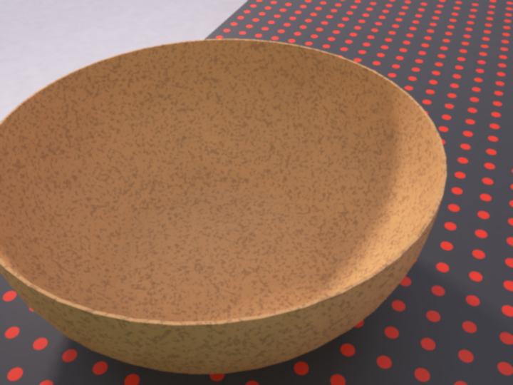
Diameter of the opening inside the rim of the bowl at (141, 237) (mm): 246
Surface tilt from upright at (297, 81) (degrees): 10
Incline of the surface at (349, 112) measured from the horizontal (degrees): 75
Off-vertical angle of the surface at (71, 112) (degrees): 8
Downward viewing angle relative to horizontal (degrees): 40
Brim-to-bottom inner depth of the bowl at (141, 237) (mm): 95
